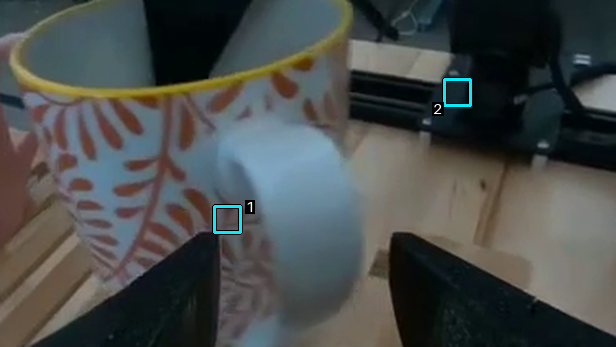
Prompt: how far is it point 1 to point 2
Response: About 49.0 cm.

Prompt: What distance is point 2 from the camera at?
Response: About 56.3 cm.

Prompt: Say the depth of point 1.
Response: About 11.4 cm.

